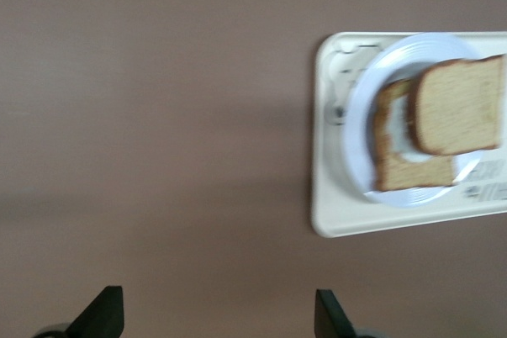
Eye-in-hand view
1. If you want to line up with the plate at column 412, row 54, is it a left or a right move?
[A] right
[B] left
A
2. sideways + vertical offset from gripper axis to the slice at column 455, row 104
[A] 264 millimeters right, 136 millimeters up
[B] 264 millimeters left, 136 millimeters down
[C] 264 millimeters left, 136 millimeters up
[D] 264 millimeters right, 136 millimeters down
A
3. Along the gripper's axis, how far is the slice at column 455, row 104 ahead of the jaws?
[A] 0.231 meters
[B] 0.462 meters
A
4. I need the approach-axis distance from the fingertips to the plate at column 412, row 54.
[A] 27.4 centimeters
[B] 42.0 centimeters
A
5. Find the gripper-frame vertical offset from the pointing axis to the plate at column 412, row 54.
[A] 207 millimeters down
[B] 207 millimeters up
B
